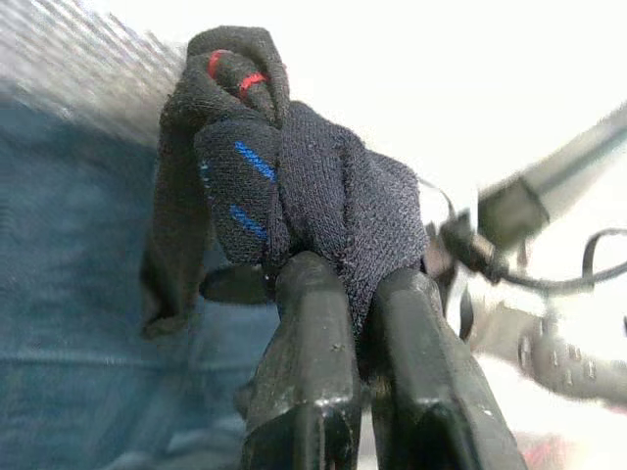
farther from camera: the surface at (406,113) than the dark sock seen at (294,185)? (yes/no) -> yes
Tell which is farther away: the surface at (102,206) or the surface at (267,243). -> The surface at (102,206) is more distant.
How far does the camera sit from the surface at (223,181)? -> 105 mm or so.
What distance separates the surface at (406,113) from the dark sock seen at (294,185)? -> approx 179 mm
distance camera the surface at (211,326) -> 367 mm.
